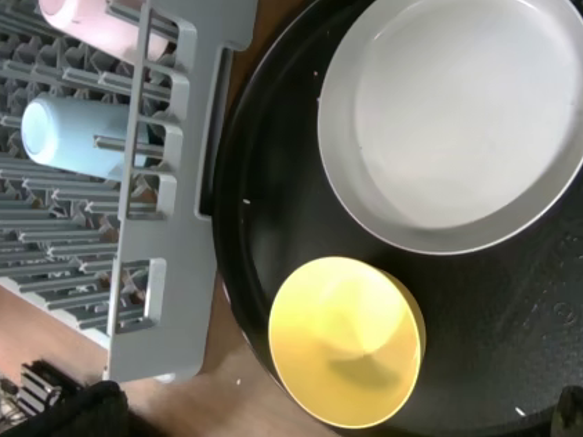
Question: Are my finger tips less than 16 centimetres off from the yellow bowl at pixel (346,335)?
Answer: No.

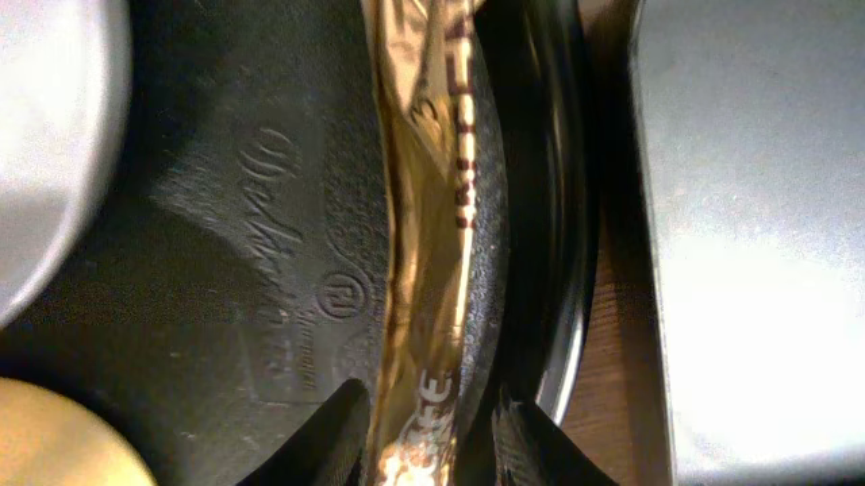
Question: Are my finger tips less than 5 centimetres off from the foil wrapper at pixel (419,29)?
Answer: No.

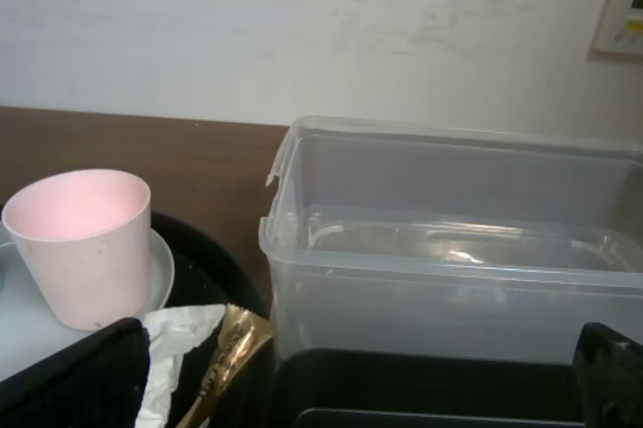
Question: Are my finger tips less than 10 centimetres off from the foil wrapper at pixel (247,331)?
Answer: No.

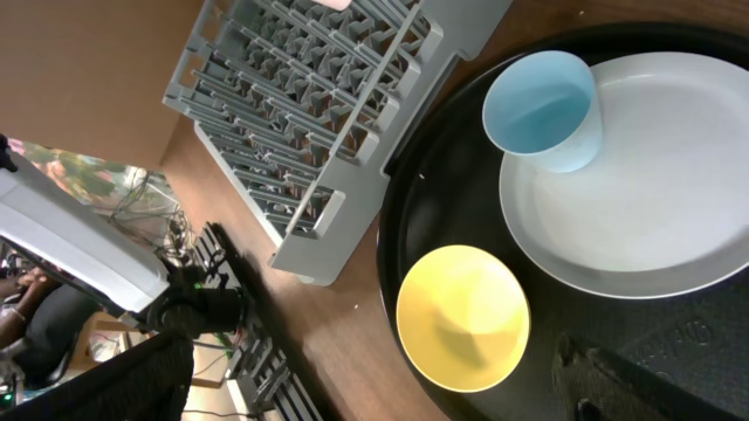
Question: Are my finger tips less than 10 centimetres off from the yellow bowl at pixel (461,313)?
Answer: No.

